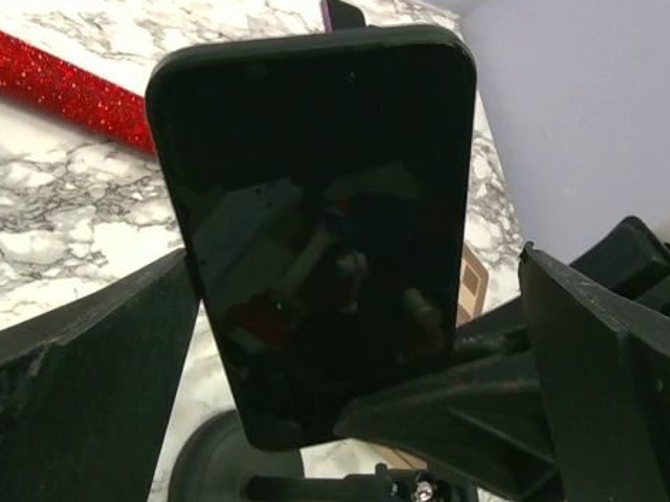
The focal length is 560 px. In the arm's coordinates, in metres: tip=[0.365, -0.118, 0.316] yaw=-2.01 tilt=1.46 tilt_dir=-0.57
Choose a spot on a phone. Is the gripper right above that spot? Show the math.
Phone: pixel (312, 151)
Spot straight below the gripper: (360, 262)
Gap right in the picture: about -0.031 m
Gap up in the picture: about 0.013 m
Picture right, in the arm's axes = (cos(yaw), sin(yaw)) = (cos(-2.01), sin(-2.01)) = (-0.425, -0.905)
Picture up, in the arm's axes = (-sin(yaw), cos(yaw)) = (0.905, -0.425)
Move = gap right * picture right + gap up * picture up = -0.031 * (-0.425, -0.905) + 0.013 * (0.905, -0.425) = (0.025, 0.023) m
New position = tip + move = (0.365, -0.118) + (0.025, 0.023) = (0.390, -0.095) m
Length of the move = sqrt(0.025^2 + 0.023^2) = 0.034 m
Lined up (within 0.02 m)? 0.034 >= 0.02, so no
